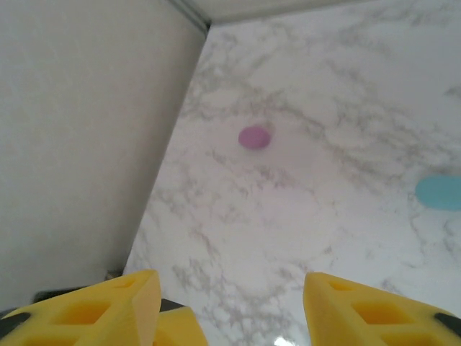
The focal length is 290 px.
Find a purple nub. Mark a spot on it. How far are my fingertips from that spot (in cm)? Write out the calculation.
Where the fingertips would meet: at (231, 283), depth ≈ 9.3 cm
Purple nub: at (255, 137), depth ≈ 53.2 cm
Forward = object depth - fingertip depth = 53.2 - 9.3 = 43.9 cm
Right of the fingertips ≈ 4.6 cm
Down from the fingertips ≈ -10.6 cm
Total distance = √(forward² + right² + down²) = √(43.9² + 4.6² + (-10.6)²) = 45.4 cm
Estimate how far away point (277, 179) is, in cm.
51.0
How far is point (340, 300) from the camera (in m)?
0.070
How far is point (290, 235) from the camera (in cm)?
46.8
